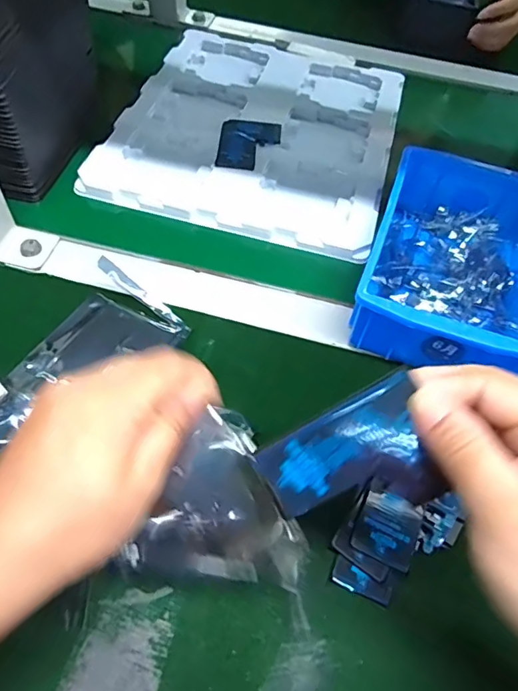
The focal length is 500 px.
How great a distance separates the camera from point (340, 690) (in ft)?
0.869

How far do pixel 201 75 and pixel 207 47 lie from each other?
5.5 cm

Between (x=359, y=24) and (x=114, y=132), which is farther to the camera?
(x=359, y=24)

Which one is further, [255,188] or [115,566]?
[255,188]

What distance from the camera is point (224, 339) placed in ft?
1.262

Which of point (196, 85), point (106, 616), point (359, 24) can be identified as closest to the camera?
point (106, 616)

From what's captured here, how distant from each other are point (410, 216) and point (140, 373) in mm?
347

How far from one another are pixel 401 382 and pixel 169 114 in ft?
1.512

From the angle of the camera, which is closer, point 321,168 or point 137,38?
point 321,168

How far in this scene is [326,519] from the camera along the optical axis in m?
0.305

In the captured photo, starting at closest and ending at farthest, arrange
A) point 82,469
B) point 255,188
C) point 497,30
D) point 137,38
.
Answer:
point 82,469
point 255,188
point 497,30
point 137,38

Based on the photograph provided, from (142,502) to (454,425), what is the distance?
127 mm

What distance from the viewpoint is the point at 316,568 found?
294 millimetres

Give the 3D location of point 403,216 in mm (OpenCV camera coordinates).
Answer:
(135, -120, 467)

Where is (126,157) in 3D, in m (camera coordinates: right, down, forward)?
(-0.131, -0.187, 0.495)

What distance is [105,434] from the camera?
0.632 feet

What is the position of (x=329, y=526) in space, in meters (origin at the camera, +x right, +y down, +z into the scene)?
(0.043, 0.110, 0.303)

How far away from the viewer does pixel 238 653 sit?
10.57 inches

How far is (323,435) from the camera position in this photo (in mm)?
211

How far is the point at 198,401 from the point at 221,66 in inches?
21.15

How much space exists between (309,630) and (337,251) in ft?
0.949

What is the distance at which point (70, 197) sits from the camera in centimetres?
47.1

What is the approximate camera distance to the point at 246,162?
48.6 centimetres
